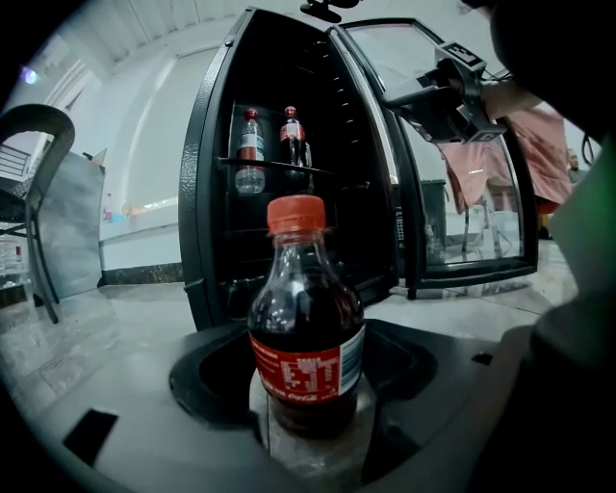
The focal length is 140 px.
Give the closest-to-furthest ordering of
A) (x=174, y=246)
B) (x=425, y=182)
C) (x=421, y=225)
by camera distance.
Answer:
(x=421, y=225), (x=425, y=182), (x=174, y=246)

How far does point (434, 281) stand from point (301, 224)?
298 millimetres

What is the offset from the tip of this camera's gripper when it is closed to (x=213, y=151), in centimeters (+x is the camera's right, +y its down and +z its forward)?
(-11.7, -16.2, 2.1)

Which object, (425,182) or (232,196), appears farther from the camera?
(425,182)

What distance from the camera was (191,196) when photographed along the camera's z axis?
12.2cm

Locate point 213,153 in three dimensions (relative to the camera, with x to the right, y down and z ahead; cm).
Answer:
(-10.9, -10.6, 13.2)

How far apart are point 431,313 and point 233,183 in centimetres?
45.0

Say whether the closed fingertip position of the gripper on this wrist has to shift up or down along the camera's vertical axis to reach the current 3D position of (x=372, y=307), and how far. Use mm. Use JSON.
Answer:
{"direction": "down", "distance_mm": 67}

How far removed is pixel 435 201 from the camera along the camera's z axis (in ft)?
1.095

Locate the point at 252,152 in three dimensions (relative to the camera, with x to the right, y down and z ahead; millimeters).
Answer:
(-119, -201, 267)

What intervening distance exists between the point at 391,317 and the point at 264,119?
0.708 meters

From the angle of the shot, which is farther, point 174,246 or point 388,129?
point 174,246

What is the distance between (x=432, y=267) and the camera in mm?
243

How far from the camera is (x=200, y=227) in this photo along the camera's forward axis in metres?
0.130

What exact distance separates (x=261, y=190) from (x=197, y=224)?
197 mm

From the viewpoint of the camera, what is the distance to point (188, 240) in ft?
0.411

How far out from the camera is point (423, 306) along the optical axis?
0.220m

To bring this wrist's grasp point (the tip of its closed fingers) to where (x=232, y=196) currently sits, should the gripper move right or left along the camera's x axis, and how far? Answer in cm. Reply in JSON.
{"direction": "left", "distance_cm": 16.6}

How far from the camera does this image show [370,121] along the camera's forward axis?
28.1 cm

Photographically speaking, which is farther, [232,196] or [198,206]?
[232,196]

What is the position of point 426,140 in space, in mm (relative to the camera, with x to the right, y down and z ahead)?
(196, -177, 168)

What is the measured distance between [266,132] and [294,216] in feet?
1.857

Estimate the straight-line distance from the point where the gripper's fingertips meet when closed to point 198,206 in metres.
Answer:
0.155

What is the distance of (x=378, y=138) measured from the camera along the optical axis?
0.289 meters

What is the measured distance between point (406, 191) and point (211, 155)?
32.4cm

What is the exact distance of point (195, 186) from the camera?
0.123 m

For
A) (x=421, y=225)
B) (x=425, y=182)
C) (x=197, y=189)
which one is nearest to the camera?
(x=197, y=189)
